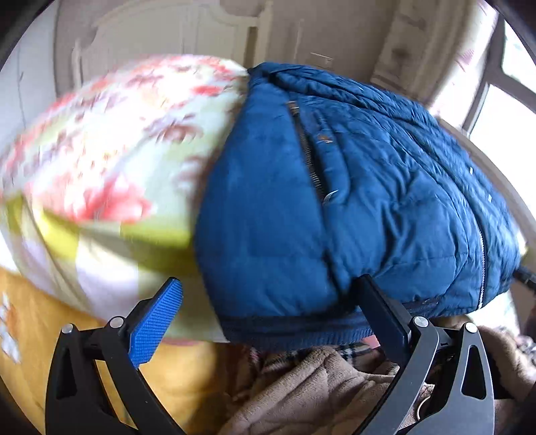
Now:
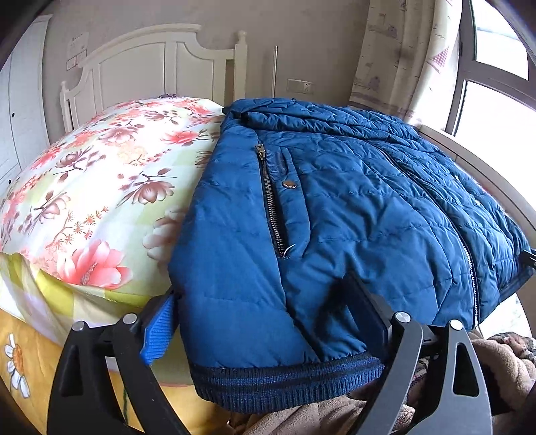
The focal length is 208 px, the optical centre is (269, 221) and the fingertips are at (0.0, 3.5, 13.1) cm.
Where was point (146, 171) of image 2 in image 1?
[171, 116]
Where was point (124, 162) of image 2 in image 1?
[147, 106]
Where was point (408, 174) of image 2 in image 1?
[429, 155]
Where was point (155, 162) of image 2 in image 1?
[180, 108]
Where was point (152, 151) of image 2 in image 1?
[176, 99]
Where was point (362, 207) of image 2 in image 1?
[394, 173]
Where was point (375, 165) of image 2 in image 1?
[401, 140]
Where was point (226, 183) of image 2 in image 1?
[259, 131]
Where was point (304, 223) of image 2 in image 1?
[343, 173]
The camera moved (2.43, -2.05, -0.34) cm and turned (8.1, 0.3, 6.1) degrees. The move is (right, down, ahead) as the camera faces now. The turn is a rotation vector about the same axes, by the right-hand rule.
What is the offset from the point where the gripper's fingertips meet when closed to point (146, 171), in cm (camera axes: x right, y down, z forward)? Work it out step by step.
Same point in image 1: (171, 116)
Lens distortion: large, but it mostly cancels out here
Without the rotation = (171, 116) rotated by (-8.1, -0.3, -6.1) degrees = (166, 161)
Disparity in x = 166 - 146 = 20 px
Pixels from centre = 166 - 269 = -103 px
Depth = (focal length * move right - pixels from centre * move ahead) / disparity = (208 * 2.43 - (-103) * (-0.34)) / 20 = (505.44 - 35.02) / 20 = 470.42 / 20 = 23.5 cm
Right of the camera ≈ -16.2 cm
Down from the camera ≈ -6.7 cm
Offset = (right, down, depth) - fingertips = (-16.2, -6.7, 23.5) - (0.0, 3.5, 13.1) = (-16.2, -10.2, 10.4) cm
Between the fingers? no
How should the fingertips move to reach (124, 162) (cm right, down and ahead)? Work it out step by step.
Same point in image 1: (147, 106)
Lens distortion: too large to triangulate
Estimated depth ≈ 22.0 cm
Right of the camera ≈ -19.4 cm
Down from the camera ≈ -8.0 cm
Offset = (right, down, depth) - fingertips = (-19.4, -8.0, 22.0) - (0.0, 3.5, 13.1) = (-19.4, -11.5, 8.9) cm
Between the fingers? no
